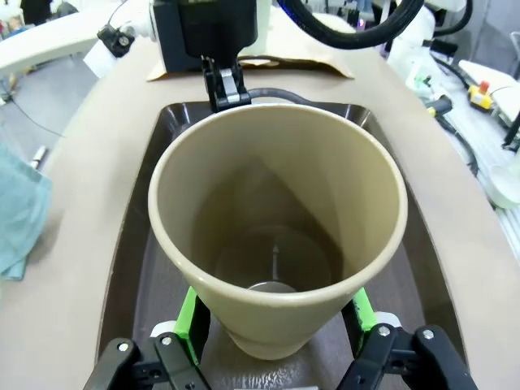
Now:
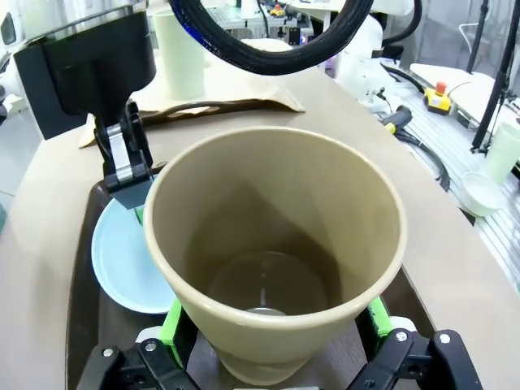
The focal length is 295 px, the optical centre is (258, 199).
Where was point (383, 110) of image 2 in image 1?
[426, 96]
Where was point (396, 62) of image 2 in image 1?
[449, 58]
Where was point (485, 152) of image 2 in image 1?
[515, 150]
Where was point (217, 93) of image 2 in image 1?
[277, 50]
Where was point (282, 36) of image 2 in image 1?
[341, 16]
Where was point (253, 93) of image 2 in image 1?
[310, 54]
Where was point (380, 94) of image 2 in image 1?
[426, 81]
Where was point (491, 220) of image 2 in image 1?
[509, 213]
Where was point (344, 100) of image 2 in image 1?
[391, 76]
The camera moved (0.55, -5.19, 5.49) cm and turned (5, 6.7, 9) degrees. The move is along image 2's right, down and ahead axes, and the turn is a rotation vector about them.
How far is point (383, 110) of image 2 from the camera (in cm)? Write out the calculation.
In image 1: (426, 96)
Lens distortion: too large to triangulate
Estimated depth ≈ 76.9 cm
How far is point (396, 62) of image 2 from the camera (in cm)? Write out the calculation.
In image 1: (449, 58)
Lens distortion: too large to triangulate
Estimated depth ≈ 206.5 cm
